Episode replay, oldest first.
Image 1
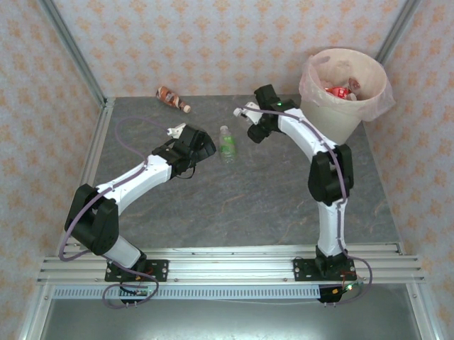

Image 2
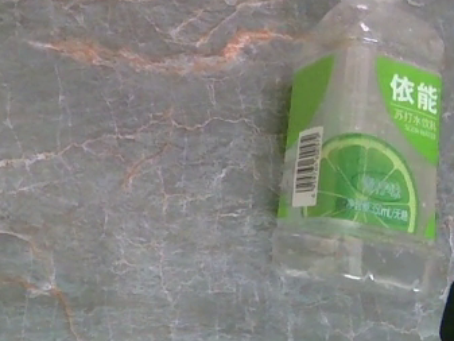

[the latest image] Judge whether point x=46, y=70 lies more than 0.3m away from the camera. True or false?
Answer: False.
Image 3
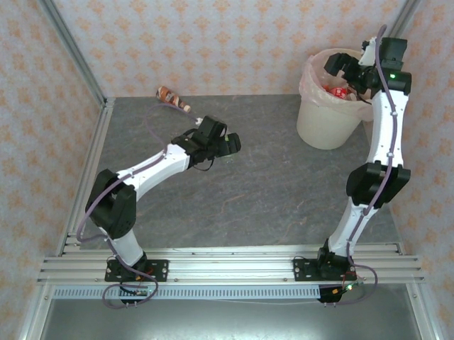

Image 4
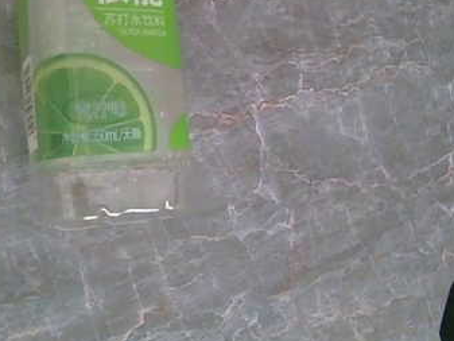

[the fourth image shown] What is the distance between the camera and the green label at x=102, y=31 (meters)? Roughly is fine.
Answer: Around 0.18m.
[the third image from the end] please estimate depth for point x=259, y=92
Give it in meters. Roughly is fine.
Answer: Around 0.26m.
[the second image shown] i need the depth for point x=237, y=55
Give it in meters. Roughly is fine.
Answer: Around 0.26m.
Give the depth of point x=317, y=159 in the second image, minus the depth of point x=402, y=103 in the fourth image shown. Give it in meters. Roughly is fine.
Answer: -0.09m.
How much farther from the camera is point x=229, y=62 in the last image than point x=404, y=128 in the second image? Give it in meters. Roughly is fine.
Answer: 0.04m.
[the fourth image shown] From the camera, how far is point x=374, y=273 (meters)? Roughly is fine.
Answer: Around 0.30m.
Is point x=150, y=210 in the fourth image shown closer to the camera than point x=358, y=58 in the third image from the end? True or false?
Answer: True.
